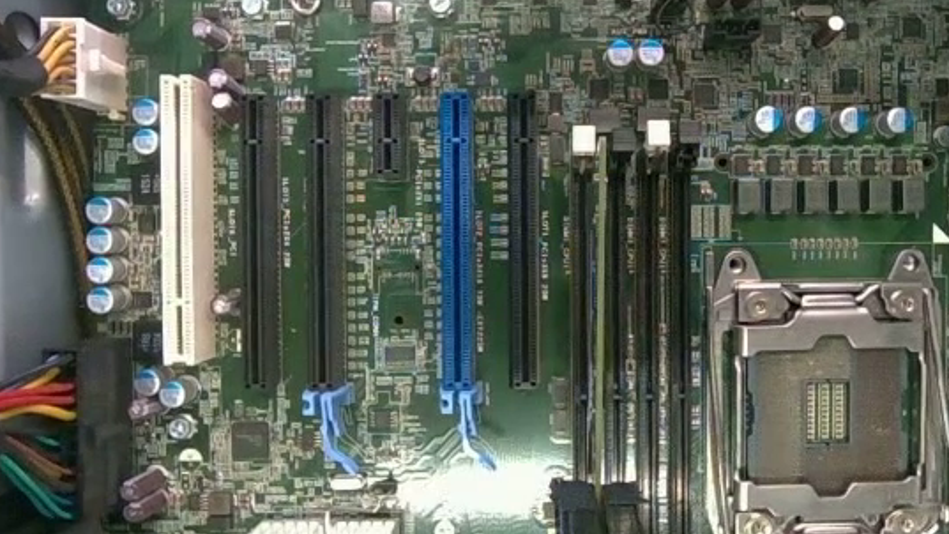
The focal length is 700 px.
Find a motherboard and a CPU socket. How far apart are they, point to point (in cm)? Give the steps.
Motherboard: at (467, 241), depth ≈ 21.4 cm
CPU socket: at (829, 435), depth ≈ 21.9 cm
Difference in the image plane ≈ 12.9 cm
Depth difference = 21.9 - 21.4 = 0.5 cm
Straight-line distance = √(difference in the image plane² + depth difference²) = √(12.9² + 0.5²) = 12.9 cm
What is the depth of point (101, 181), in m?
0.215
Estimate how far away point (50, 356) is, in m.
0.194
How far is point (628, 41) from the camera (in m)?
0.219
